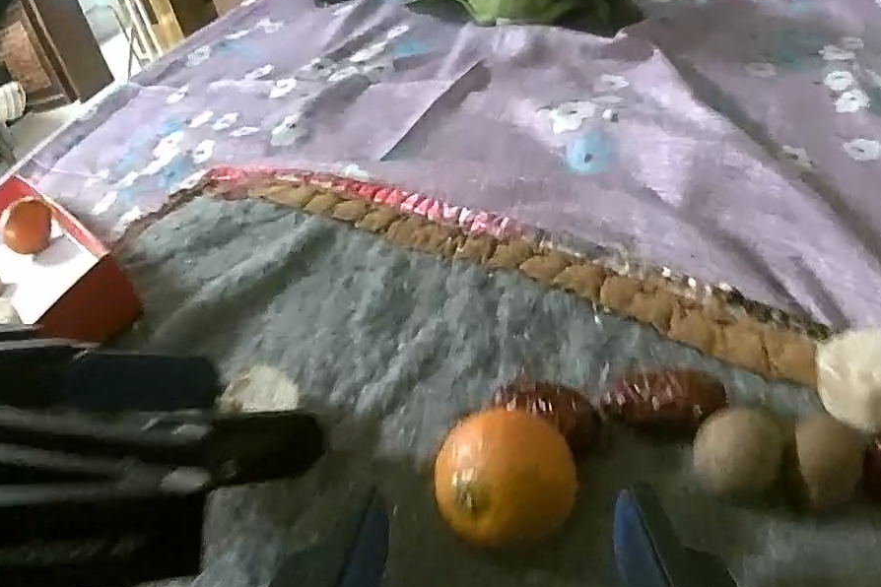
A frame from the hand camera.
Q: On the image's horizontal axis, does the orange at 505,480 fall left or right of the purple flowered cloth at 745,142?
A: Left.
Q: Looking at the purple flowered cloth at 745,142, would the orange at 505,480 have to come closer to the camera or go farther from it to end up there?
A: Farther.
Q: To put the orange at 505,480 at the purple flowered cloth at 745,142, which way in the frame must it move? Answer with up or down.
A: Up.
